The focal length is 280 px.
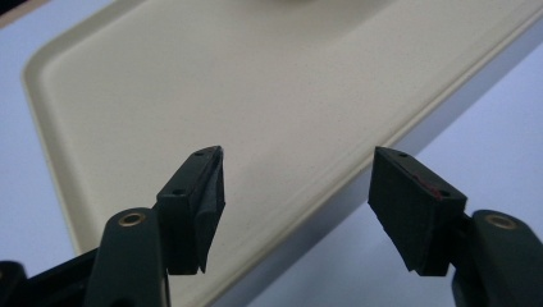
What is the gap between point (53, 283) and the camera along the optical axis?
0.063 meters

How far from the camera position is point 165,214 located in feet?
0.234

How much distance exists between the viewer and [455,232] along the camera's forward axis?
0.070 metres

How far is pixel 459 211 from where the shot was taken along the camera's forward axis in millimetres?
70

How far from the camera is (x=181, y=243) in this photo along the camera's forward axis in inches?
2.91
